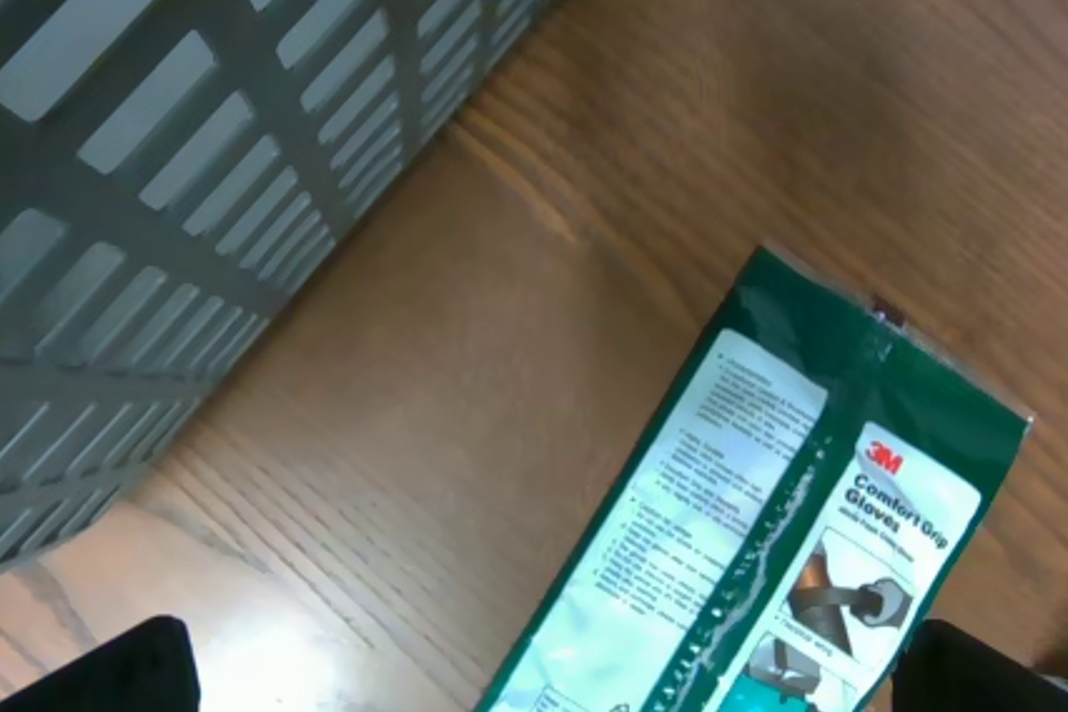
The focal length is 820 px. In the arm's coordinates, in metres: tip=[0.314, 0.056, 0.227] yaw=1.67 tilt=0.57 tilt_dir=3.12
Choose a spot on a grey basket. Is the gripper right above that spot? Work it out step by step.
Grey basket: pixel (13, 279)
Where the gripper would land: (490, 526)
Offset right in the image ≈ -0.080 m
Offset up in the image ≈ 0.052 m
Image right, in the arm's axes = (cos(yaw), sin(yaw)) = (cos(1.67), sin(1.67)) = (-0.099, 0.995)
Image up, in the arm's axes = (-sin(yaw), cos(yaw)) = (-0.995, -0.099)
Move = offset right * image right + offset up * image up = -0.080 * (-0.099, 0.995) + 0.052 * (-0.995, -0.099) = (-0.044, -0.085) m
Goal = tip + move = (0.314, 0.056) + (-0.044, -0.085) = (0.270, -0.029) m
Length of the move = sqrt((-0.044)^2 + (-0.085)^2) = 0.096 m
Lined up (within 0.02 m)? 0.096 >= 0.02, so no
